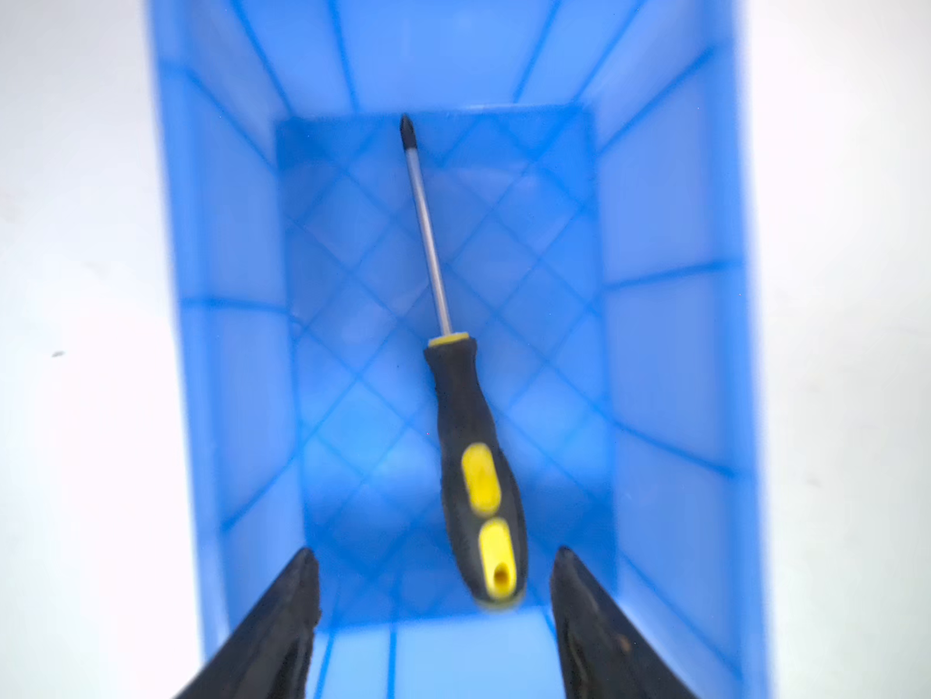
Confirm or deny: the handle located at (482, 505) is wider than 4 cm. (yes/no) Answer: no
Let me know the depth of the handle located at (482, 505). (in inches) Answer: 4.8 in
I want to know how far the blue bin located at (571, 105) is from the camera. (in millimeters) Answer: 143 mm
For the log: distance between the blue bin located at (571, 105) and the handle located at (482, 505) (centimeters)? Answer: 13.5 cm
